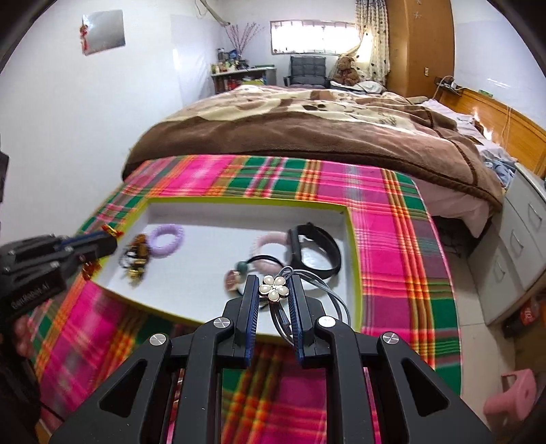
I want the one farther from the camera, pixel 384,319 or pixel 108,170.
Pixel 108,170
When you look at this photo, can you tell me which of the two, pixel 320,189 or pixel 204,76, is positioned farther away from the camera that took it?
Pixel 204,76
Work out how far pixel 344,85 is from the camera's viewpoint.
1.903 m
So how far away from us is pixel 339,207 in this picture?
0.229 m
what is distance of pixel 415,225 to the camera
0.240 m
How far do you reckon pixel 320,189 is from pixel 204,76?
2.553 m
